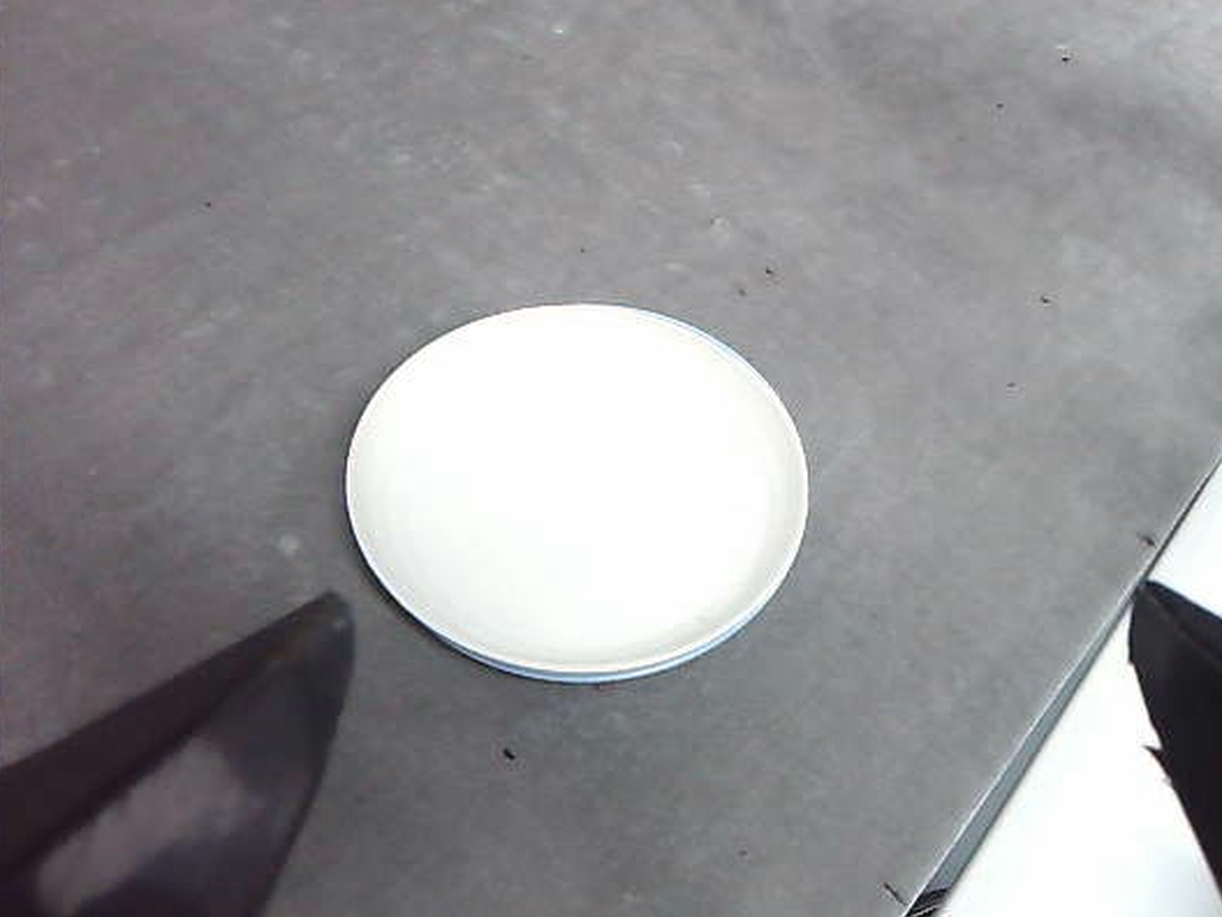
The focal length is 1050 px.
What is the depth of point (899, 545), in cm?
50.6
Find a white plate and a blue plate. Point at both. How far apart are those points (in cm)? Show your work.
White plate: at (579, 489), depth ~ 49.5 cm
Blue plate: at (547, 672), depth ~ 43.3 cm
Difference in the image plane ~ 6.8 cm
Depth difference = 49.5 - 43.3 = 6.2 cm
Distance = sqrt(difference in the image plane**2 + depth difference**2) = sqrt(6.8**2 + 6.2**2) = 9.2 cm
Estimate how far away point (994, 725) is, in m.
0.46
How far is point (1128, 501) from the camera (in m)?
0.54
